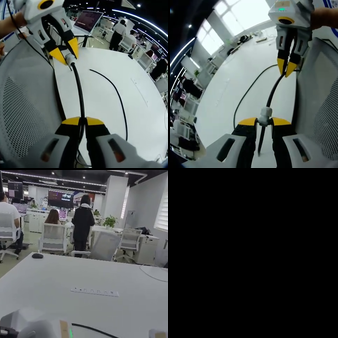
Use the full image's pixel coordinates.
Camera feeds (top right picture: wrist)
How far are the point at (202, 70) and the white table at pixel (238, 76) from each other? 119.2 cm
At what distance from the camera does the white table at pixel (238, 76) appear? 63.3 cm
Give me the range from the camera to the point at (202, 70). 128.3 cm
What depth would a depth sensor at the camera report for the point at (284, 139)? 4.9 cm
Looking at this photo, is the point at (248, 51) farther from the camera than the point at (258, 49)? yes
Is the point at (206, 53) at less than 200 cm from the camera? no
